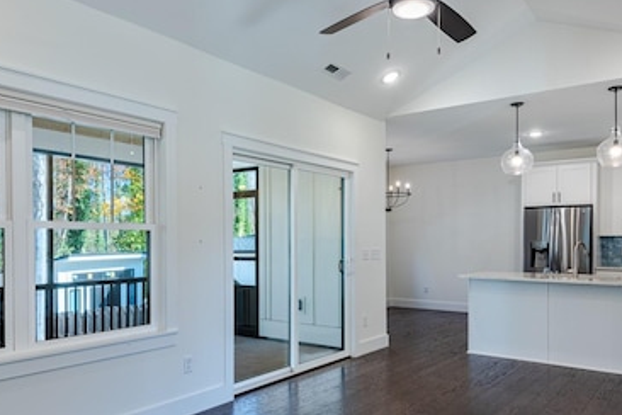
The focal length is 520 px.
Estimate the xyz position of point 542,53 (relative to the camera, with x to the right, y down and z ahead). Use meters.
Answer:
(2.27, -1.50, 4.98)

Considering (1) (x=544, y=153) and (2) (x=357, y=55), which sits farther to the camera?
(1) (x=544, y=153)

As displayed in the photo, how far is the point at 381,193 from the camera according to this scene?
6.24 m

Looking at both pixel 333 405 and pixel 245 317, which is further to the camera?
pixel 245 317

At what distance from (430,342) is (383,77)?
3345 mm

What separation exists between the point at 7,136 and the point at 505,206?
24.7ft

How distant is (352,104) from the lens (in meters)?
5.61

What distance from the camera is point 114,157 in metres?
3.63

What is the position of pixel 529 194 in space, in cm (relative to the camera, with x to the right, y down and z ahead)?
(332, -19, 775)

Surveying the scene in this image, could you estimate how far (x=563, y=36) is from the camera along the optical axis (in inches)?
192

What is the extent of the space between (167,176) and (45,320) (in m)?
1.23

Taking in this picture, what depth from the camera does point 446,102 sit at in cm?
560

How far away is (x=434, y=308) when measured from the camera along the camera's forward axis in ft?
30.4

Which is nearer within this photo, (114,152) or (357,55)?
(114,152)

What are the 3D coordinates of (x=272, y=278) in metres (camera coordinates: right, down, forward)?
(-0.38, 0.71, 5.23)

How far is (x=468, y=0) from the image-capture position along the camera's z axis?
4308 mm

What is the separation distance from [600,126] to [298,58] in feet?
14.4

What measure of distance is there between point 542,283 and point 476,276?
0.71m

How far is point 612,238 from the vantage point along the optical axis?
7400 mm

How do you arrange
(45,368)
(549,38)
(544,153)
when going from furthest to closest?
1. (544,153)
2. (549,38)
3. (45,368)

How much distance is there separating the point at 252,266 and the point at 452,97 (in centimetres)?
278

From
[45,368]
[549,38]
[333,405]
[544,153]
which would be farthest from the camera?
[544,153]

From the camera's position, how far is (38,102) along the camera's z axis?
3.14 meters
